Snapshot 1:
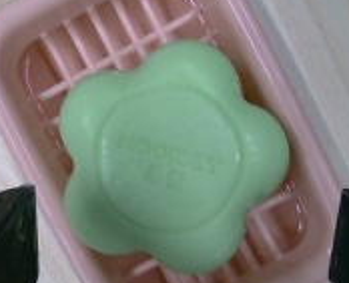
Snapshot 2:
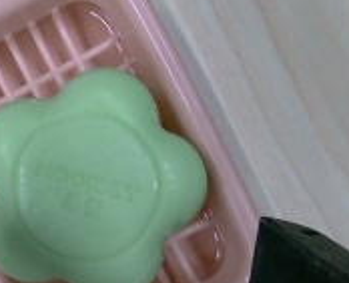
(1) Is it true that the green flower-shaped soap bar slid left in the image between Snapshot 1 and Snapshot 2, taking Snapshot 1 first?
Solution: yes
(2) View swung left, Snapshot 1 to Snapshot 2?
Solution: no
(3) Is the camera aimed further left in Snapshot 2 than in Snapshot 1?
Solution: no
